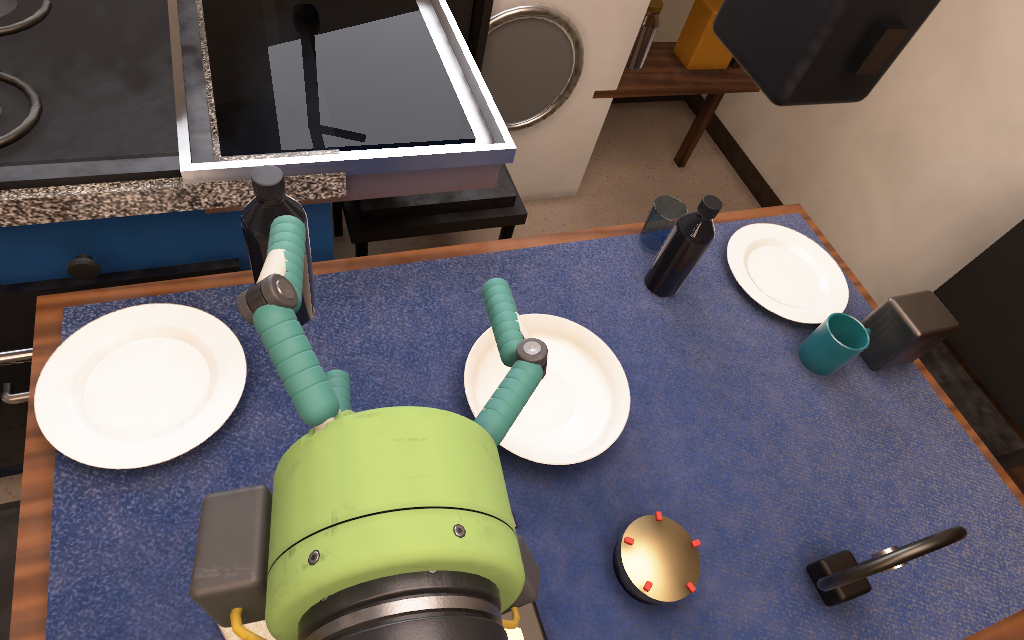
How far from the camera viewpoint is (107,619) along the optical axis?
2.306ft

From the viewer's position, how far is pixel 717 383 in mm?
1069

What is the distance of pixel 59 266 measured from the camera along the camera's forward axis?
1.008 metres

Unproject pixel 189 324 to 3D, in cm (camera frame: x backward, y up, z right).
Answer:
(-91.5, -0.7, -48.1)

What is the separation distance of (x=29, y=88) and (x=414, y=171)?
0.579m

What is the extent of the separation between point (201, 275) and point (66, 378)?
1.033 feet

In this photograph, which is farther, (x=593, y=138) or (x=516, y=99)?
(x=593, y=138)

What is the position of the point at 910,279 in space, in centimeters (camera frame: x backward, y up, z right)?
(-205.2, 13.6, 133.4)

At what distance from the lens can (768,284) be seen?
1.229 metres

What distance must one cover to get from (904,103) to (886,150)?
153mm

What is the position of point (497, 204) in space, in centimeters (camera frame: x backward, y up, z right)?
(-160.0, 30.1, -3.8)

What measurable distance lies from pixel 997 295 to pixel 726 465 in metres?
1.008

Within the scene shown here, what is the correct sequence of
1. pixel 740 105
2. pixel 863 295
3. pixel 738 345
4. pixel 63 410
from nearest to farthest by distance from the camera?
pixel 63 410 < pixel 738 345 < pixel 863 295 < pixel 740 105

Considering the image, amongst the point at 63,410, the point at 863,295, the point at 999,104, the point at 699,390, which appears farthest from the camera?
the point at 999,104

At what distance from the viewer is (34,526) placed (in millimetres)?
754

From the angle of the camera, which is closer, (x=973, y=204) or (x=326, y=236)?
(x=326, y=236)

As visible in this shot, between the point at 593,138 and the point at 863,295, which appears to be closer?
the point at 863,295

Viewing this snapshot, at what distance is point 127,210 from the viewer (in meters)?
0.914

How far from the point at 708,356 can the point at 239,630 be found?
1.007 meters

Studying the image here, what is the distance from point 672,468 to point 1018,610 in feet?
1.850

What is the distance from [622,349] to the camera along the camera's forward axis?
107.0 cm

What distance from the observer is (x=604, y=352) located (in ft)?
3.279

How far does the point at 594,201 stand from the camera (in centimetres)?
242.5
